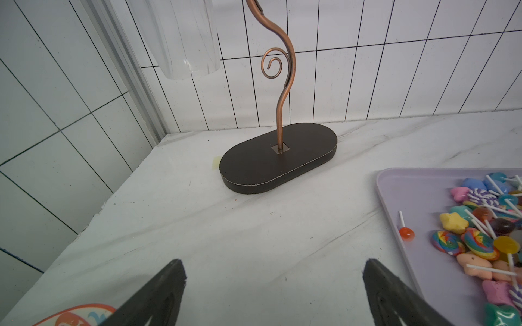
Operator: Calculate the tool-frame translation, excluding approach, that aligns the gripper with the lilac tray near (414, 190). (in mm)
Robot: Shift 185 millimetres right and 48 millimetres down.
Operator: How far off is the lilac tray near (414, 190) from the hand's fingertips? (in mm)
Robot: About 233 millimetres straight-line.
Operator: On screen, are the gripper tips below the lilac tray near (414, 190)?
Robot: Yes.
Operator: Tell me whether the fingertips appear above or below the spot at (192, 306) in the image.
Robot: In the image, the fingertips are above the spot at (192, 306).
